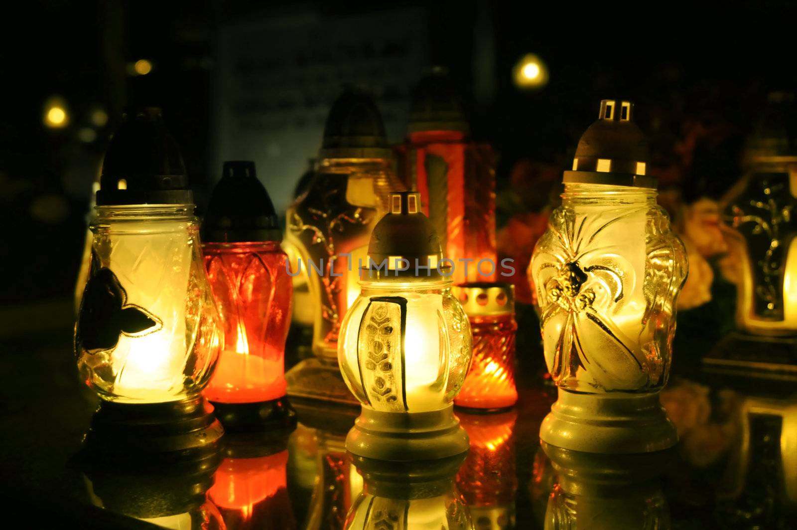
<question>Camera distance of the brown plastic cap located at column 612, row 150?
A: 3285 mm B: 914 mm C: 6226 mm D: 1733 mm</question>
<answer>B: 914 mm</answer>
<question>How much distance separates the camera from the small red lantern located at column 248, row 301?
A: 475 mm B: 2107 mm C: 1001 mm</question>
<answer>C: 1001 mm</answer>
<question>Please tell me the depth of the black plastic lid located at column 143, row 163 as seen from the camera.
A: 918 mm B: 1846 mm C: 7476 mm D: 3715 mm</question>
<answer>A: 918 mm</answer>
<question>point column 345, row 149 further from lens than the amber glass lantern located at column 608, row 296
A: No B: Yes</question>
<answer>B: Yes</answer>
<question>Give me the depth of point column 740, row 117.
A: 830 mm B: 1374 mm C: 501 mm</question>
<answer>B: 1374 mm</answer>
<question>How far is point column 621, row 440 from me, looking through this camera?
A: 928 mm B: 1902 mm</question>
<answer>A: 928 mm</answer>
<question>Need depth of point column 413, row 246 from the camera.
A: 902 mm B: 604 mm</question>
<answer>A: 902 mm</answer>
